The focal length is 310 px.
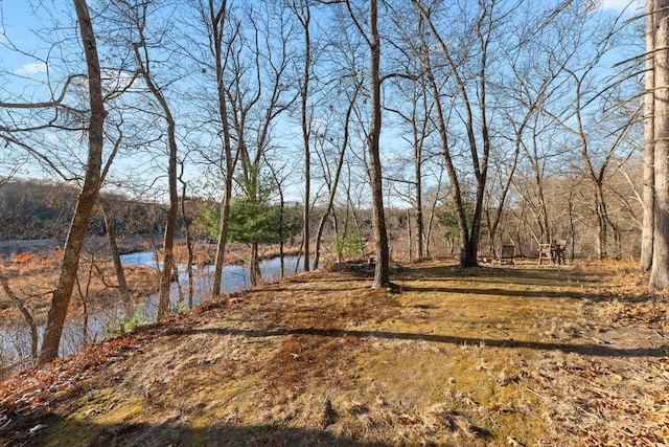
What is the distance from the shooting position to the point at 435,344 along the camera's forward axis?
3855mm

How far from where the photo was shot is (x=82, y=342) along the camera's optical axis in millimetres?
9688

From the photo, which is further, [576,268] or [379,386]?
[576,268]

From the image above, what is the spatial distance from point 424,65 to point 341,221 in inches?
1158

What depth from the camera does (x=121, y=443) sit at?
2.48m

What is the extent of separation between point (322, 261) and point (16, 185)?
18.5 metres

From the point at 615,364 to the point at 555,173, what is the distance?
56.3 feet

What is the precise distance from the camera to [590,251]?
2453 centimetres

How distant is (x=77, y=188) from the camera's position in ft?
30.0

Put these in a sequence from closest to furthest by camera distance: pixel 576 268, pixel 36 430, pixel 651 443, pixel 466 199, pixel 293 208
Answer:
pixel 651 443, pixel 36 430, pixel 576 268, pixel 293 208, pixel 466 199

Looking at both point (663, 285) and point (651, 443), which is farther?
point (663, 285)

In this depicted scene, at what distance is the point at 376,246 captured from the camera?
251 inches

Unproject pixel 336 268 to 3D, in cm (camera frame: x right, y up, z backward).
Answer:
(5, -139, -966)

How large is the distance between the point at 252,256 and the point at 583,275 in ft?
34.9

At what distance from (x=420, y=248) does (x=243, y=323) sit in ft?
41.0

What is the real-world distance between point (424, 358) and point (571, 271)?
24.8 feet

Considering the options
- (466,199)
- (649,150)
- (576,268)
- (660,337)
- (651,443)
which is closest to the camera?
(651,443)

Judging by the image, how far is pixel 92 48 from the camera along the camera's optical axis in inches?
194

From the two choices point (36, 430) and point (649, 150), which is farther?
point (649, 150)

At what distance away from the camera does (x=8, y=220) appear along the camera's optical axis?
8.64m

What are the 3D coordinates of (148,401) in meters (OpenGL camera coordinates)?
(-1.78, -1.71, -3.00)

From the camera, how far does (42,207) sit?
32.8ft

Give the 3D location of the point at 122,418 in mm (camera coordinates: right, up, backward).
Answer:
(-1885, -1731, -2783)
